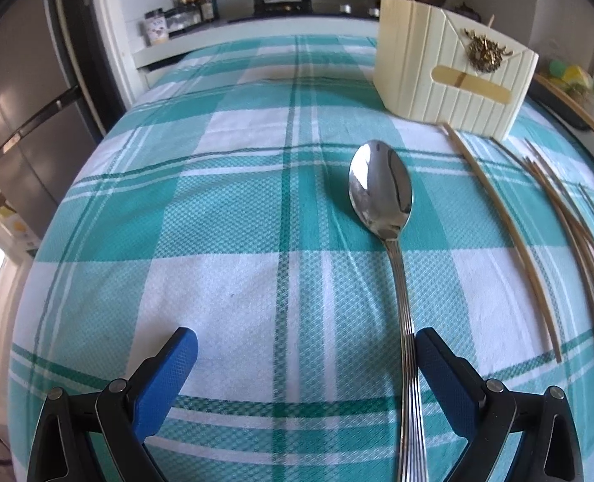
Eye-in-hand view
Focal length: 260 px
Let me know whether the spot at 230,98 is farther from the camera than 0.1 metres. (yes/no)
yes
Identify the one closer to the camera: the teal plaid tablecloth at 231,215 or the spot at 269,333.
the spot at 269,333
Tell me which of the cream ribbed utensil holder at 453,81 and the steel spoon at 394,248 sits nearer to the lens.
the steel spoon
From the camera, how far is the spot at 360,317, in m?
approximately 0.114 metres
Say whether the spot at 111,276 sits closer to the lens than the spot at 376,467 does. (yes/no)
no
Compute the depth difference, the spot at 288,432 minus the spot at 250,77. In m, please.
approximately -0.223 metres
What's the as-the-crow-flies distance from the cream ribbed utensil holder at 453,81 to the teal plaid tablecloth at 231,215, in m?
approximately 0.231 metres
